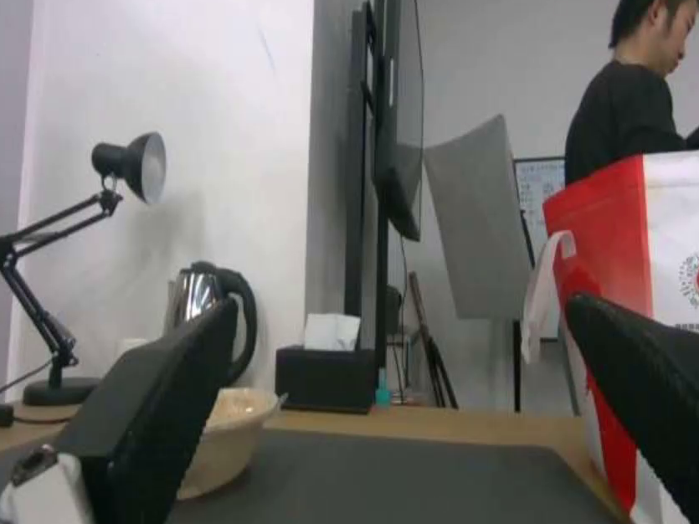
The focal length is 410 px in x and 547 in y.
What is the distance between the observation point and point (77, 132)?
1157 mm

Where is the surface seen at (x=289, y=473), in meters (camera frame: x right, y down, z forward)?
(-0.075, 0.202, 0.527)

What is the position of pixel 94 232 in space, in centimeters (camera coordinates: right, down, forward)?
(-67.8, -5.9, 113.1)

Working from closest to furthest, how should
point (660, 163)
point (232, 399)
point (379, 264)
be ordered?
1. point (660, 163)
2. point (232, 399)
3. point (379, 264)

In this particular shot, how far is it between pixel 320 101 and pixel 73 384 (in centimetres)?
73.2

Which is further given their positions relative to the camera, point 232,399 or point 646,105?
point 646,105

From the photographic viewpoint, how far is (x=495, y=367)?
3144mm

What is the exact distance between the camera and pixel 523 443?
2.183 ft

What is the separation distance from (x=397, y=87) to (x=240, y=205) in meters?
0.43

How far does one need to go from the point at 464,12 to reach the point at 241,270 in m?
2.70

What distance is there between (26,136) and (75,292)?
36.8cm

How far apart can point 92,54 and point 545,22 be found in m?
2.84

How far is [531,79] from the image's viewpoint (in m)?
2.86

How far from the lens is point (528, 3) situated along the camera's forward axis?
9.559 ft

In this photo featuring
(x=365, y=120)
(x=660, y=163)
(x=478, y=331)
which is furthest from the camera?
(x=478, y=331)

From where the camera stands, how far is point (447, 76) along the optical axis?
302.9 centimetres

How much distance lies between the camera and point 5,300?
1143mm

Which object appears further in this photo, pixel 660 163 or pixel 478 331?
pixel 478 331

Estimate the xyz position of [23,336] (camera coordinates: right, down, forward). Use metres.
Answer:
(-0.875, 0.150, 1.151)

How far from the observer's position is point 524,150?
2.83 metres

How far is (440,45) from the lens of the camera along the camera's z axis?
10.045 ft

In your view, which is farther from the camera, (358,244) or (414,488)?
(358,244)

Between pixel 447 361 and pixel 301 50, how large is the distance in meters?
2.59
